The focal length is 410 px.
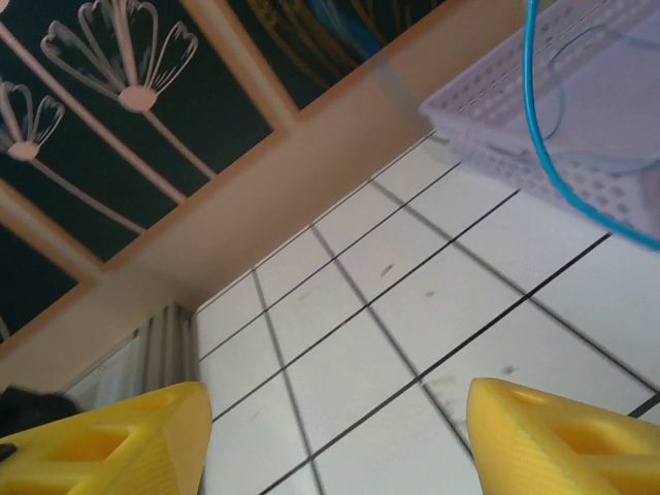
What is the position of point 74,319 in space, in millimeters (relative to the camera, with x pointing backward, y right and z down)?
(-593, -375, 99)

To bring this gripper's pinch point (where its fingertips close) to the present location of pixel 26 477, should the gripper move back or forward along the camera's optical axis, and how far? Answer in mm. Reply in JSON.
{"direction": "back", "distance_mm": 35}

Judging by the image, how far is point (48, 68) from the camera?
18.23 inches

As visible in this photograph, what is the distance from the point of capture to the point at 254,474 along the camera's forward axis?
32.0 centimetres

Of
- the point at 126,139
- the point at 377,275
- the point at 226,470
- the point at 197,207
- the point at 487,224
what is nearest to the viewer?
the point at 226,470

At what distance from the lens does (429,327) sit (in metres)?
0.328

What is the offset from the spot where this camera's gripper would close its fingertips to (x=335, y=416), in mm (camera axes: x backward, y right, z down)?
(-224, 3, 94)

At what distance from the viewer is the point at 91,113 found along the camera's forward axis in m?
0.494

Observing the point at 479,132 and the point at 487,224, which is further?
the point at 487,224

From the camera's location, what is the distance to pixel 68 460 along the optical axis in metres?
0.062

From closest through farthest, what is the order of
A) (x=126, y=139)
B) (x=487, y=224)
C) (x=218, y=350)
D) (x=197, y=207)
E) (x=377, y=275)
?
(x=487, y=224) < (x=377, y=275) < (x=218, y=350) < (x=126, y=139) < (x=197, y=207)

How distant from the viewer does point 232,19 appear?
50.0 centimetres

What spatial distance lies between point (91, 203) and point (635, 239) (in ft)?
1.928

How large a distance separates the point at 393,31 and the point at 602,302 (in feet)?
1.521

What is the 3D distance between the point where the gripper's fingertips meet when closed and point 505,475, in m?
0.036

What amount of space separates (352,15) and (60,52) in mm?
358

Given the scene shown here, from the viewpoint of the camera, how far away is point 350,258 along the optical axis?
0.453 metres

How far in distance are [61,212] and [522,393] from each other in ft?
1.970

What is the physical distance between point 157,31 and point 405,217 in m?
0.368

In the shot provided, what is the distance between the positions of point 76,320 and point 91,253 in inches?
4.38

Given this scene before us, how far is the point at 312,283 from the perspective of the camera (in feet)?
1.508

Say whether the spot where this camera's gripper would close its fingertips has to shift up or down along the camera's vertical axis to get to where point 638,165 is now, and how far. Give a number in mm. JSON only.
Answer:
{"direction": "up", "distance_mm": 81}

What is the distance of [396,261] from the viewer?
0.405m

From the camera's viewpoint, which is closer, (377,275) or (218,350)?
(377,275)

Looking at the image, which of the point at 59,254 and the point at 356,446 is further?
the point at 59,254

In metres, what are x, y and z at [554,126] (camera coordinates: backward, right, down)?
(-0.412, 0.229, -0.128)

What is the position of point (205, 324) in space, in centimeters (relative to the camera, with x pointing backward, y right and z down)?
(-52.8, -16.1, 9.4)
